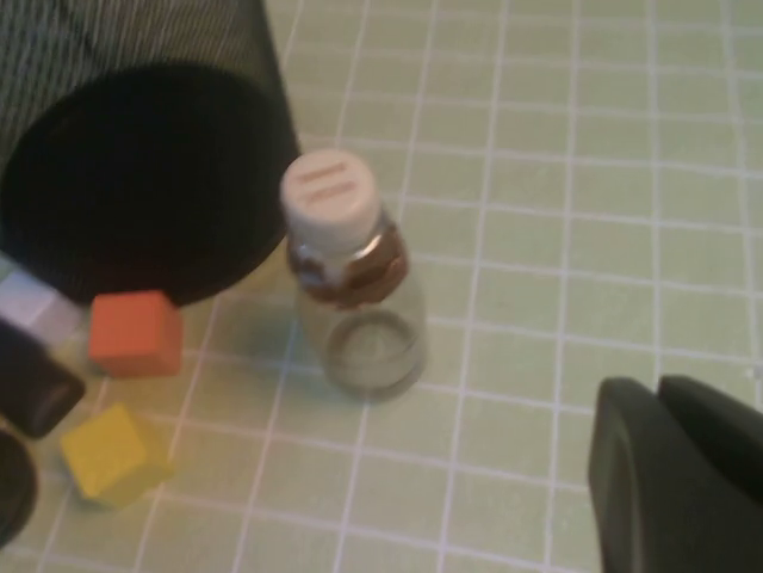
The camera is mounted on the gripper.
Question: Give me the width of the orange cube at (136, 327), please. Use a full sentence.
Answer: The true width of the orange cube at (136, 327) is 4.8 centimetres.

Question: Before the grasp: does the yellow cube at (115, 454) fit within a 3 centimetres grip aperture?
Answer: No.

